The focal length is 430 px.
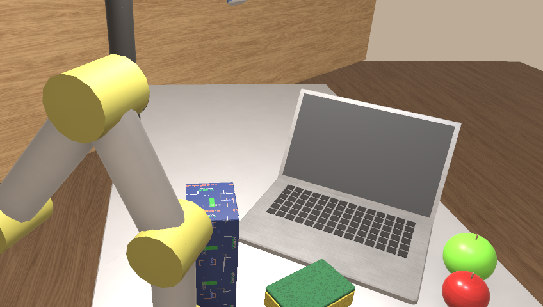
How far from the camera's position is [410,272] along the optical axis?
0.696m

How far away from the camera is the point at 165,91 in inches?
53.48

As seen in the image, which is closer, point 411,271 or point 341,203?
point 411,271

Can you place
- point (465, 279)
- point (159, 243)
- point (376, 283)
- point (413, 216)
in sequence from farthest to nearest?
1. point (413, 216)
2. point (376, 283)
3. point (465, 279)
4. point (159, 243)

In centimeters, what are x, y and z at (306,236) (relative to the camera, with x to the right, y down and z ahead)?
(6.2, 14.7, 75.7)

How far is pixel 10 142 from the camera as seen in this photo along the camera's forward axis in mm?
2435

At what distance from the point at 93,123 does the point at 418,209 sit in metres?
0.638

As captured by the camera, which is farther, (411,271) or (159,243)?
(411,271)

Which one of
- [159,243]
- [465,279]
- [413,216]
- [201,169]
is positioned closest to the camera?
[159,243]

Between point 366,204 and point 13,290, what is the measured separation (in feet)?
5.405

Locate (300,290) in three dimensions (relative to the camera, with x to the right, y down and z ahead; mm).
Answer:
(42, 196, 614)

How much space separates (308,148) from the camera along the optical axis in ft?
2.973

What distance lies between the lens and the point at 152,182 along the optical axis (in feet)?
1.431

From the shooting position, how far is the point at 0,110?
7.656 feet

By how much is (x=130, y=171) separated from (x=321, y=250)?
405mm

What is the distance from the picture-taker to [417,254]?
0.736 m

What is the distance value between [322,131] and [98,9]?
2.158 metres

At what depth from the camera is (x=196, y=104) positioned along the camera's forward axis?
1.284 m

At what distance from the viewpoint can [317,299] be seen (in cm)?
60.2

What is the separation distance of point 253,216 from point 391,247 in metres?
0.251

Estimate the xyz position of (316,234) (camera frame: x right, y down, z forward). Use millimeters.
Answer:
(80, 144, 766)

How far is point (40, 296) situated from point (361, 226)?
1.565 meters

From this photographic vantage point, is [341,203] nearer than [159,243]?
No
